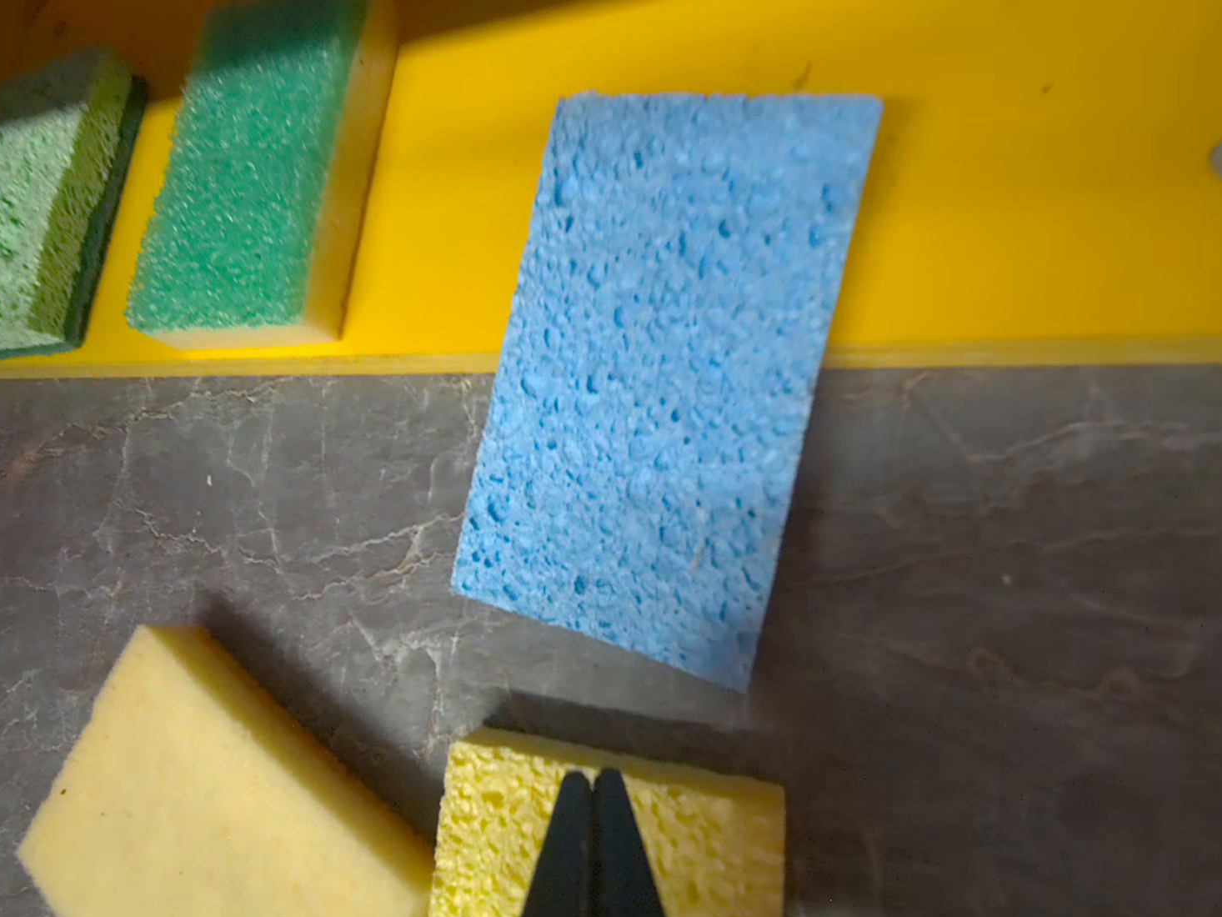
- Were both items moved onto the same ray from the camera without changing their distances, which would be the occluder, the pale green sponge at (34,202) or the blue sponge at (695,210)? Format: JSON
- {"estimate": "the blue sponge"}
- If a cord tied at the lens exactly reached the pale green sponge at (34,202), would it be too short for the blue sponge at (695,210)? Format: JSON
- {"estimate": "no"}
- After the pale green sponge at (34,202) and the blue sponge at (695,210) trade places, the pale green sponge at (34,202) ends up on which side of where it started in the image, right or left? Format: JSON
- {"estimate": "right"}
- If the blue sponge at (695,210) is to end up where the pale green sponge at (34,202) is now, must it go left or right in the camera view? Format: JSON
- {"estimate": "left"}
